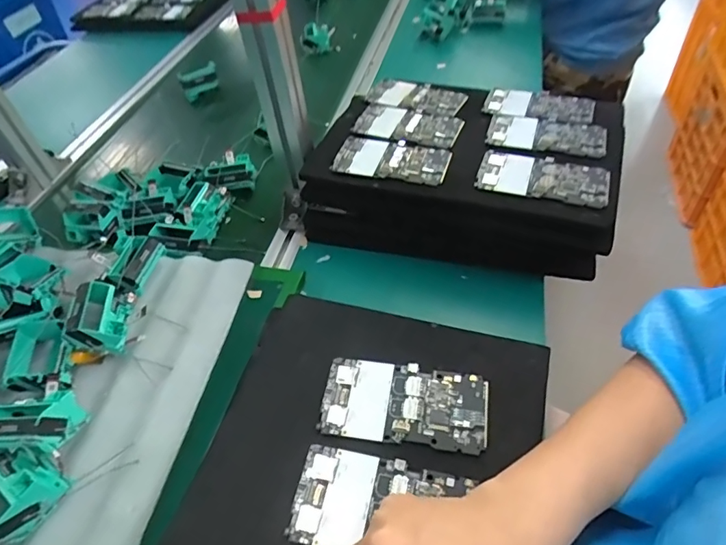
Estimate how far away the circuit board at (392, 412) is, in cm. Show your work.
Endpoints: (323, 392), (487, 415)
Real size ≈ 13.6 cm
Size in pixels = √((487 − 323)² + (415 − 392)²) = 166 px
Focal length ≈ 490 px
Depth = focal length × real size ÷ size in pixels = 490 × 13.6 ÷ 166 = 40.1 cm
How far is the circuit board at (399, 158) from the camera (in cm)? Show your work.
Endpoints: (337, 152), (448, 167)
Real size ≈ 13.2 cm
Size in pixels = √((448 − 337)² + (167 − 152)²) = 112 px
Depth = focal length × real size ÷ size in pixels = 490 × 13.2 ÷ 112 = 57.8 cm
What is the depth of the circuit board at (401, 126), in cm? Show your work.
Endpoints: (357, 117), (459, 134)
Real size ≈ 13.1 cm
Size in pixels = √((459 − 357)² + (134 − 117)²) = 103 px
Depth = focal length × real size ÷ size in pixels = 490 × 13.1 ÷ 103 = 62.3 cm
